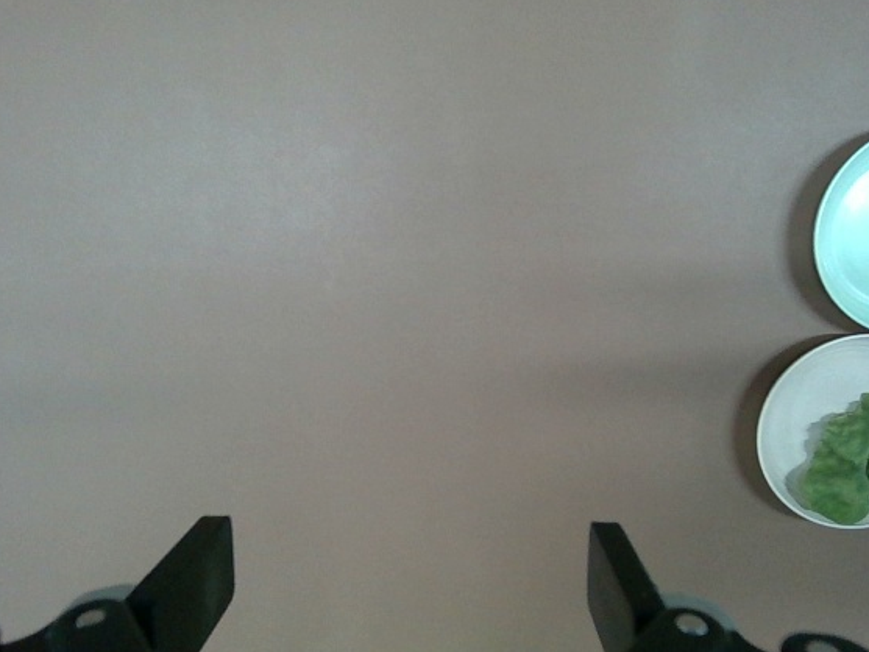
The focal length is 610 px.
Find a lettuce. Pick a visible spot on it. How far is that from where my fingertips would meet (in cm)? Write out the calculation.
Where the fingertips would meet: at (411, 551), depth ≈ 16.4 cm
Lettuce: at (843, 457), depth ≈ 57.5 cm
Ahead = object depth − fingertip depth = 57.5 − 16.4 = 41.1 cm
Right of the fingertips ≈ 38.8 cm
Down from the fingertips ≈ 6.7 cm
Total distance = √(ahead² + right² + down²) = √(41.1² + 38.8² + 6.7²) = 56.9 cm
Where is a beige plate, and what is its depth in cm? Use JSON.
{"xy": [819, 379], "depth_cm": 59.7}
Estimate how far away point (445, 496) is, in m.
0.633
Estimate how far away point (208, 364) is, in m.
0.617
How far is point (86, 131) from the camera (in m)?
0.582
